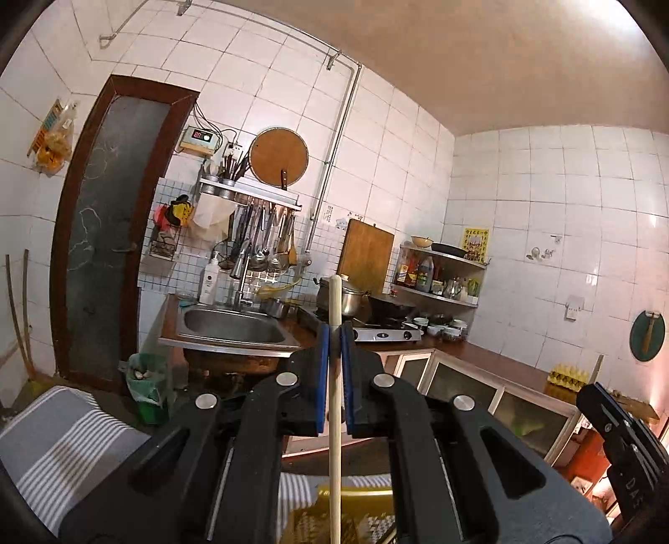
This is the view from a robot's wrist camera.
The distance from the pale wooden chopstick at 335,410 to the wall rack at 247,191 is 1.4 meters.
The distance from the sink at 234,331 to the spot at 497,260 is 1.9 meters.
From the camera, the spot at 361,67 is more distant than the wall rack at 247,191 by 0.3 meters.
The image puts the sink at 234,331 at a depth of 1.0 meters.
From the viewpoint of this photo, the pale wooden chopstick at 335,410 is 0.1 meters away.
